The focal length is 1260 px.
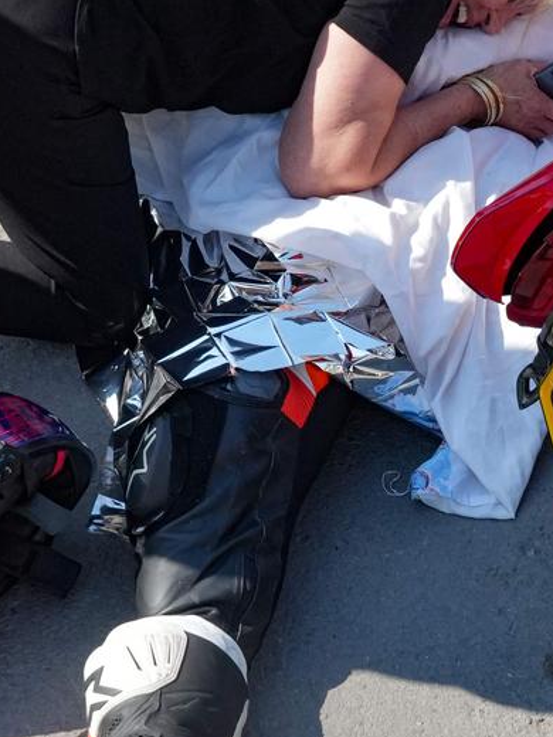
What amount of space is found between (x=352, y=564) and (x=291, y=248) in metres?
0.62

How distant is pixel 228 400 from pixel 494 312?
59 cm

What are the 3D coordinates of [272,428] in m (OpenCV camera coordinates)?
(-0.01, 0.11, 2.35)

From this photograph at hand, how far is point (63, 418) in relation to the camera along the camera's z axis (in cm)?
269

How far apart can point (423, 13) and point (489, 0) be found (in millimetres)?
273

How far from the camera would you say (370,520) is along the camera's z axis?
2458 mm

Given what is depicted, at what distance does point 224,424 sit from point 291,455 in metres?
0.14

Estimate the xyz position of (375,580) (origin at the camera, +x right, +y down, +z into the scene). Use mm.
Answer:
(183, 394, 2367)

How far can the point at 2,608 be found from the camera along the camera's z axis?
235cm

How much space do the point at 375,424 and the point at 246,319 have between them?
1.22 ft

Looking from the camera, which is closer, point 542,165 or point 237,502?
point 237,502

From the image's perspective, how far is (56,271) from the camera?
2.52 meters

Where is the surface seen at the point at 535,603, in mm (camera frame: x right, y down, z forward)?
(469, 425, 2315)

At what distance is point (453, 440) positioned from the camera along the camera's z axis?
2453 millimetres

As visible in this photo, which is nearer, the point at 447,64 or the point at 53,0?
the point at 53,0

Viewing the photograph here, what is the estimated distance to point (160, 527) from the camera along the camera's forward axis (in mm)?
2228

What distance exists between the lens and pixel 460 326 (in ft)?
8.22

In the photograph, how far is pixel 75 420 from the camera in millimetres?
2686

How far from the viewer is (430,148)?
8.41 ft

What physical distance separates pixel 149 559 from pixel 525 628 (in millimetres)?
683
